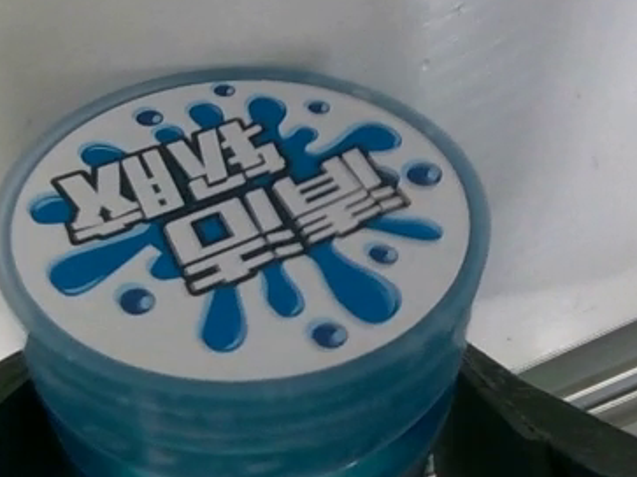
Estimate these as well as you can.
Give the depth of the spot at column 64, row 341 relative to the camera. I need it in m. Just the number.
0.080

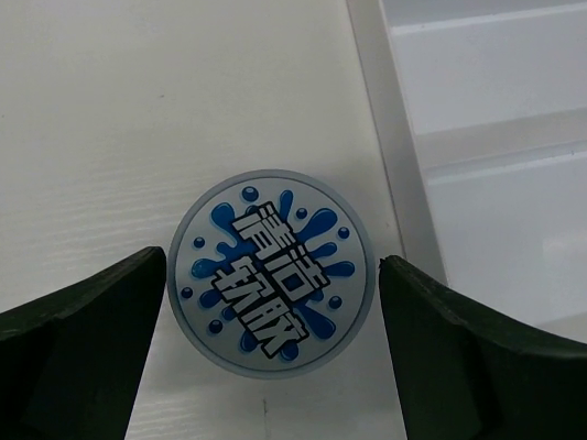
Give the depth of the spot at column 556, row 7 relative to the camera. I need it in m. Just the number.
0.227

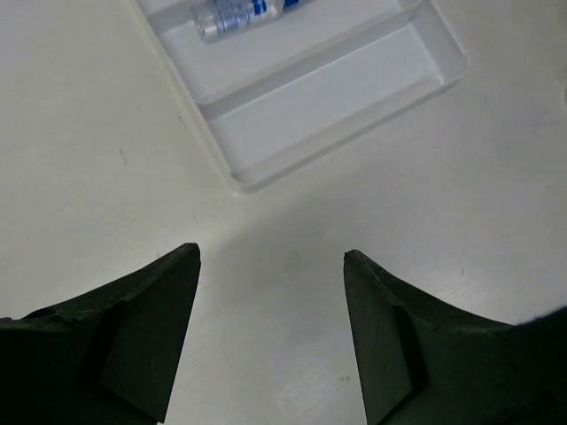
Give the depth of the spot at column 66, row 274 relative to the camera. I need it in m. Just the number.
0.307

